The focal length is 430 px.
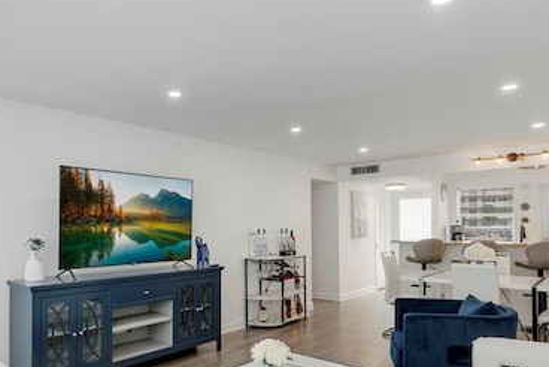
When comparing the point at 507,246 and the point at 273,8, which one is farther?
the point at 507,246

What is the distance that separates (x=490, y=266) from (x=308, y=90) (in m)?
2.52

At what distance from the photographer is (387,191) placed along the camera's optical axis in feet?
33.1

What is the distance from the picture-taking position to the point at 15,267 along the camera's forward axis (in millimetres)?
3233

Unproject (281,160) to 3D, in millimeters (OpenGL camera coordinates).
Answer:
(62, 315, -6393)

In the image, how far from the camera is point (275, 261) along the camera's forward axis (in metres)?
5.95

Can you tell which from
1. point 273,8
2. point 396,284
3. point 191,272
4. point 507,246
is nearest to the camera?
point 273,8

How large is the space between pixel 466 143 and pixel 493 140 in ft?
0.95

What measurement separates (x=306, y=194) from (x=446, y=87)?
138 inches

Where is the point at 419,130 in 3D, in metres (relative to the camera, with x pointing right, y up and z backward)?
(1.57, 0.56, -5.07)

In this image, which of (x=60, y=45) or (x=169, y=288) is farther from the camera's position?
(x=169, y=288)

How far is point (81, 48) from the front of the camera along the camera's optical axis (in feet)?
8.31

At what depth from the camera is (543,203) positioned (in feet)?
30.4

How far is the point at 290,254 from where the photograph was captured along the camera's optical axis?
6.13 meters

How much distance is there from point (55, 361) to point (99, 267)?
921mm

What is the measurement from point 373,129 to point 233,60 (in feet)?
8.19

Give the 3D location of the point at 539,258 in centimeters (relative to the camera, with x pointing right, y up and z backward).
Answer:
(324, -98, -572)

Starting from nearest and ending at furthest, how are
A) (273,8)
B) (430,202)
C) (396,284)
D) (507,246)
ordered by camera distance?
1. (273,8)
2. (396,284)
3. (507,246)
4. (430,202)

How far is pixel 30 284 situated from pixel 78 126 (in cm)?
154

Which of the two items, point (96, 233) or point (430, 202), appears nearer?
point (96, 233)

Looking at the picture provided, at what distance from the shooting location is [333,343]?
4777 millimetres

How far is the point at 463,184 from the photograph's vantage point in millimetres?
9850

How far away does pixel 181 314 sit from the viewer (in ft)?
13.1
